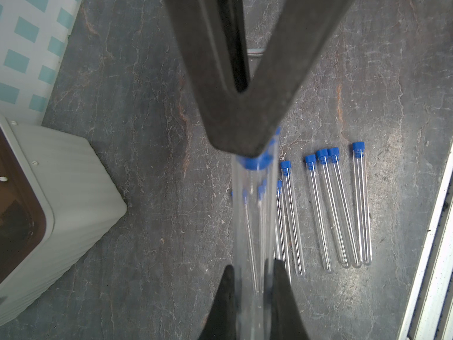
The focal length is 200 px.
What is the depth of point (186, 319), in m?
0.321
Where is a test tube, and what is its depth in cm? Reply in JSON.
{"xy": [359, 160], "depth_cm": 29.0}
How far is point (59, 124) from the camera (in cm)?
39.4
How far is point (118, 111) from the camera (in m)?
0.371
